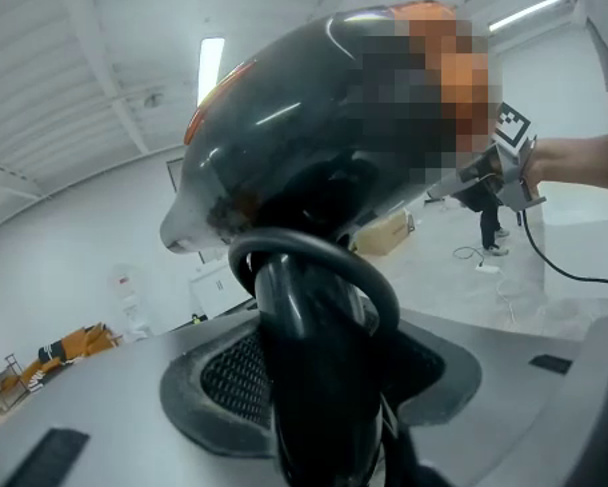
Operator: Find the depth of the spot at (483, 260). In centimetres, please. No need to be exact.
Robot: 167 centimetres.
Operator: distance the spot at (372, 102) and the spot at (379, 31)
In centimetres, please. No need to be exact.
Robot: 3 centimetres.
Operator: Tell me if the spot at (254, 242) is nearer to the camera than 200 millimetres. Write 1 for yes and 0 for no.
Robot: 1
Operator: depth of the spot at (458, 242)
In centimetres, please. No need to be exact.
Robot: 226 centimetres.
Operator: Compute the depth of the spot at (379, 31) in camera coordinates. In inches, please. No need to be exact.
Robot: 2 inches.
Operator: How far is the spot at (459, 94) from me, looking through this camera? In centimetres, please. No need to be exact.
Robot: 5 centimetres.
